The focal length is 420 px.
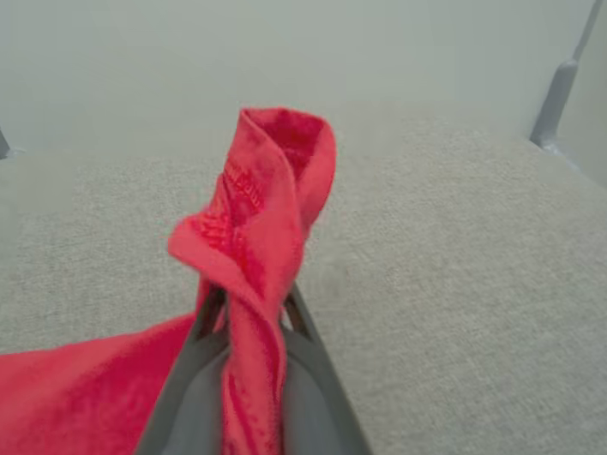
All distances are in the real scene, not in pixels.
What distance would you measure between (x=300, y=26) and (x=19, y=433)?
2.047 feet

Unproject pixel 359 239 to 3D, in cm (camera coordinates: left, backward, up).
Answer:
(-3.0, -23.8, -0.7)

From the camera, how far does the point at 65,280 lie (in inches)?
7.80

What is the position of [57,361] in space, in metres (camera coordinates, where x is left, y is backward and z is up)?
(0.096, -0.151, -0.053)

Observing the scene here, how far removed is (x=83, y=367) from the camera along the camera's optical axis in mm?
146

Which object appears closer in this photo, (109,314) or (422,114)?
(109,314)

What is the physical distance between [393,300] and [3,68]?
1.931 ft

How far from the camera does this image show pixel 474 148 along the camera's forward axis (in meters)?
0.334

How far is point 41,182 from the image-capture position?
276 millimetres

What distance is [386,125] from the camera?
36.0 centimetres

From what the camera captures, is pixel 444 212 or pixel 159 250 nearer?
pixel 159 250

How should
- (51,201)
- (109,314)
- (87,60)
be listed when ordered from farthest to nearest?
1. (87,60)
2. (51,201)
3. (109,314)

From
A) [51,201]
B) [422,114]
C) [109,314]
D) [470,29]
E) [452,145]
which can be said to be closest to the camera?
[109,314]

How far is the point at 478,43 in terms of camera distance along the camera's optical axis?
0.752 metres

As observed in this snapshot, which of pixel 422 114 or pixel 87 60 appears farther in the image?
pixel 87 60

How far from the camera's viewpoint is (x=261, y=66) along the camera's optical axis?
0.639 m

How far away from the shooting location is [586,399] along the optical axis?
17.4 cm

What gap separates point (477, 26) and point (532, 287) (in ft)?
2.110

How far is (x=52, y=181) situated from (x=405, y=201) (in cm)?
23.9

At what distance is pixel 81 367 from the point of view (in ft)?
0.479

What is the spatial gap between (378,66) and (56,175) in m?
0.563

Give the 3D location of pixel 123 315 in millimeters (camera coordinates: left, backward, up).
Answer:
(83, -184, -41)

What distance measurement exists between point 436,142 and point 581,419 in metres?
0.216
